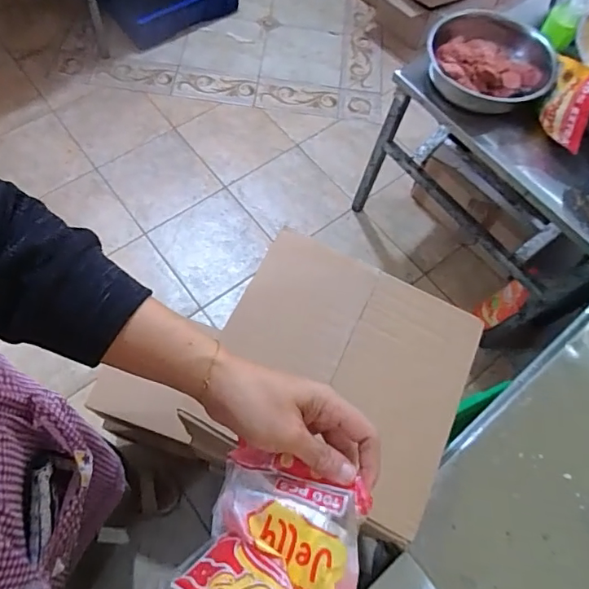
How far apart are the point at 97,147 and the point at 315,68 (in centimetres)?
90.1

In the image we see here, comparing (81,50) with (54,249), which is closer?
(54,249)

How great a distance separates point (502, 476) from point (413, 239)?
1.039 m

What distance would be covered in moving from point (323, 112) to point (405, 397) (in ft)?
4.969

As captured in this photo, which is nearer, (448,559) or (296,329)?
(296,329)

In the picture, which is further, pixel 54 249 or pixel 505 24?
pixel 505 24

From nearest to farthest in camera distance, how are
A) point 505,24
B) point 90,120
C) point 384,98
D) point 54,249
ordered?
point 54,249 < point 505,24 < point 90,120 < point 384,98

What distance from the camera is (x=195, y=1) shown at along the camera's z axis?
1933mm

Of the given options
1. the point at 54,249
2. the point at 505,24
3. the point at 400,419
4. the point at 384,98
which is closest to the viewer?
the point at 54,249

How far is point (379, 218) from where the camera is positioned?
1629 mm

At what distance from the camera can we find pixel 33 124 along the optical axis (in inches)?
62.40

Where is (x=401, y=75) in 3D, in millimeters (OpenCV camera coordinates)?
(234, -487, 1092)

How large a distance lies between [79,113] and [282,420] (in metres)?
1.700

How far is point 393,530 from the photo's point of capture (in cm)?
44.1

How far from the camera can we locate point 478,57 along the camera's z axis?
103.0cm

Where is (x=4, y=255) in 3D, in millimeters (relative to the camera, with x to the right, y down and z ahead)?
(-192, -26, 309)

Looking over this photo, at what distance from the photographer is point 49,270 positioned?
0.320m

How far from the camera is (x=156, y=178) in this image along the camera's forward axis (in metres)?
1.573

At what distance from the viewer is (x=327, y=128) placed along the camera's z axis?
1.750 meters

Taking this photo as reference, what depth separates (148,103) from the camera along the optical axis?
1715 millimetres

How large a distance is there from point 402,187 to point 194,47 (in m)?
0.963

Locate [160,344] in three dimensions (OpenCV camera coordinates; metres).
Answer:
(-0.093, 0.034, 0.335)

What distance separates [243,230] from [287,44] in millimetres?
896
